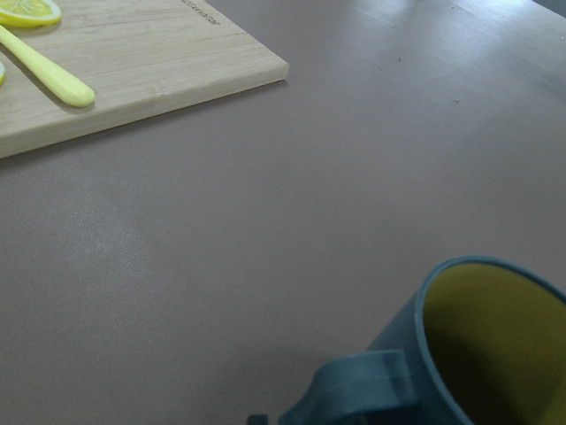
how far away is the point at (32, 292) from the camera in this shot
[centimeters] 20.2cm
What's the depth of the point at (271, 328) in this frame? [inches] 8.8in
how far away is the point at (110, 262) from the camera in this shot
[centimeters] 22.5cm
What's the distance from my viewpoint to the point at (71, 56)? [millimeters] 313mm
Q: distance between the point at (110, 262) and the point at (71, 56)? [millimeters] 184mm
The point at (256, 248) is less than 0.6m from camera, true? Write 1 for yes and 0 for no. 1
